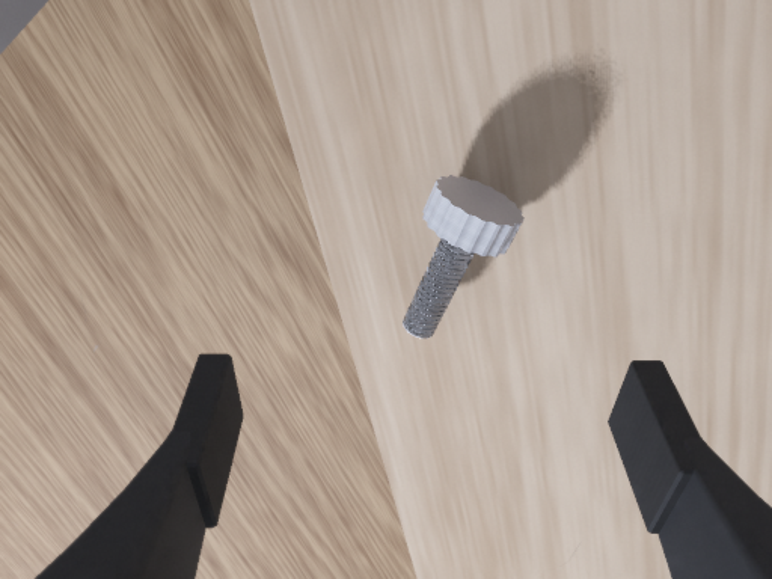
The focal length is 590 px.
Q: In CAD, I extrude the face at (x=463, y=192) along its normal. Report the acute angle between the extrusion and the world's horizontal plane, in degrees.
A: 0 degrees
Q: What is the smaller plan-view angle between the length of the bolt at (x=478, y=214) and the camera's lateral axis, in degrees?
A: 70 degrees
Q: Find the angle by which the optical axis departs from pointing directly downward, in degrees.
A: 32 degrees
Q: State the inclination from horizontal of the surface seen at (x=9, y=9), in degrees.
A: 90 degrees
